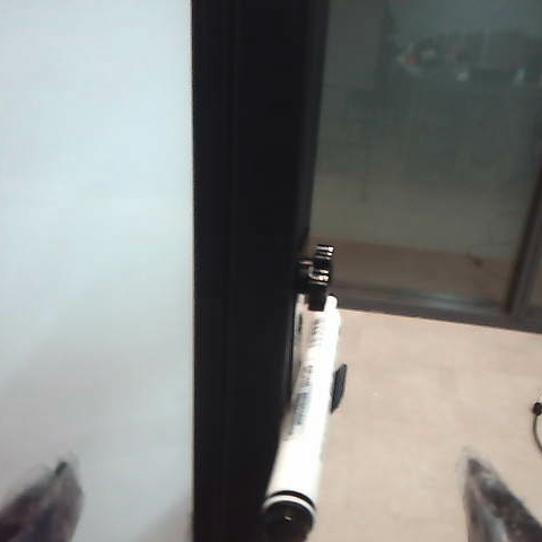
Is the gripper pointing at the pen at (305, 412) tightly enough, meaning within 3 centimetres?
Answer: Nope
Tell me how far the end effector's fingertips are from the whiteboard at (63, 226). Roughly is fine. Spell it out.
Answer: Thirteen centimetres
Advance the TCP 10 centimetres along its approach direction: would it remain short of the pen at (305, 412)?
Answer: Nope
